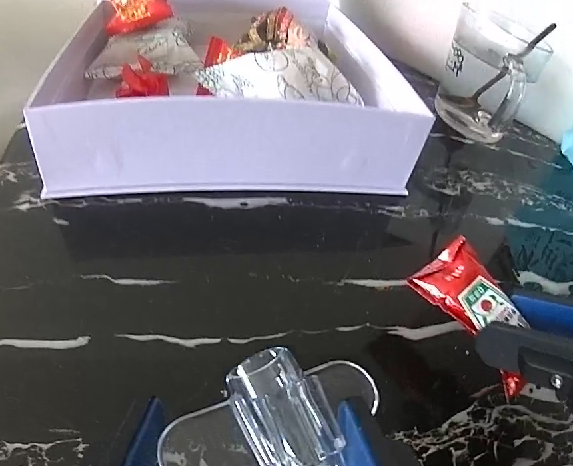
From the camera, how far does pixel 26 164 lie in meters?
0.23

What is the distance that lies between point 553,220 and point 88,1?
686 millimetres

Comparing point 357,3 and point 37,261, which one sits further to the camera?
point 357,3

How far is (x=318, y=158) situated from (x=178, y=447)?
0.542 feet

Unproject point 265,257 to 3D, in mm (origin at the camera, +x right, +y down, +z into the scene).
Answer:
(-11, 12, 205)

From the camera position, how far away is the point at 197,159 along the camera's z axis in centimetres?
21.4

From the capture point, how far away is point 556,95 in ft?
1.21

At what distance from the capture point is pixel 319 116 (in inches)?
8.25

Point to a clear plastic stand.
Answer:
(285, 451)

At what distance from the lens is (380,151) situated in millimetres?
234

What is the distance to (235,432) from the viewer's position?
0.469 ft

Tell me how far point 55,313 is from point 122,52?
21.3 cm

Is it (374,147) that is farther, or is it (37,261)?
(374,147)

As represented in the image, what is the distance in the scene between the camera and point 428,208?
0.846 feet

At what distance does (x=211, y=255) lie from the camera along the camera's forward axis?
20.1cm

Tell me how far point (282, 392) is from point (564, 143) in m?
0.43

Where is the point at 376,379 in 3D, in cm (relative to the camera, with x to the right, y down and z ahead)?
(4.1, 6.3, 16.9)

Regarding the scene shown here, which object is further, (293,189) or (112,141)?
(293,189)
